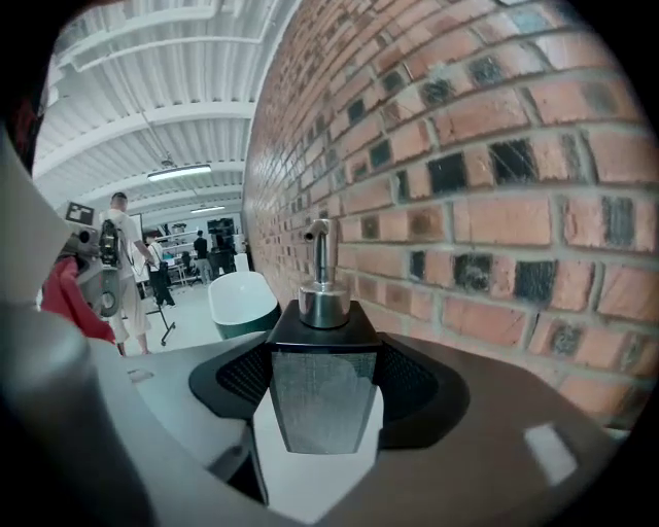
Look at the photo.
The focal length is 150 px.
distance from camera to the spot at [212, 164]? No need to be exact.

257 centimeters

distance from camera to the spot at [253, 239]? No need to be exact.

232 centimeters

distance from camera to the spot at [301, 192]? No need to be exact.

52 centimeters

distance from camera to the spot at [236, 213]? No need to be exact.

461 centimeters

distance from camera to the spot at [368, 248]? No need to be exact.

30 centimeters

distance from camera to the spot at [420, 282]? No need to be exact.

21 centimeters

